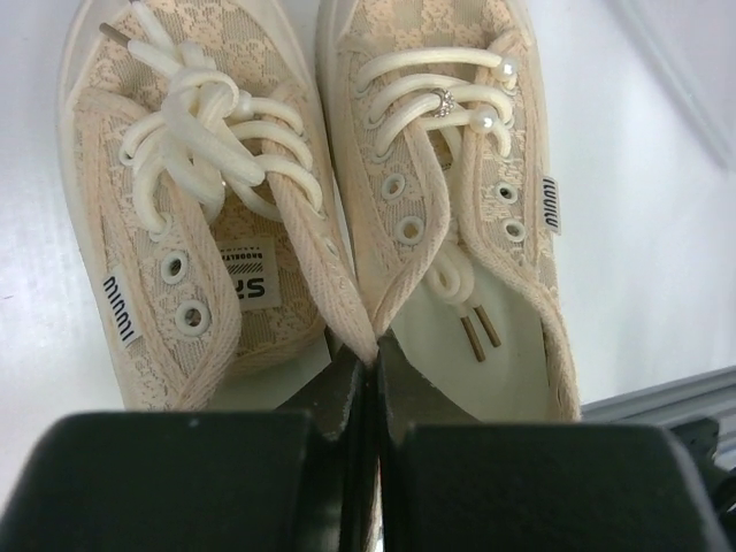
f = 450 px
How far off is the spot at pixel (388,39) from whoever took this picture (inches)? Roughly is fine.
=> Approximately 6 in.
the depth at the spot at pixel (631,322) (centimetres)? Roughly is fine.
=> Approximately 40 cm.
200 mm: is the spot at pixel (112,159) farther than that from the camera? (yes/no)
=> No.
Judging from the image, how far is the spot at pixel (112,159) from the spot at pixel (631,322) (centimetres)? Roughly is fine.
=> Approximately 41 cm.
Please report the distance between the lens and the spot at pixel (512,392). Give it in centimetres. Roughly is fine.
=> Approximately 15 cm.
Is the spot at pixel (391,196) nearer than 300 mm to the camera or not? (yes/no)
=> Yes.
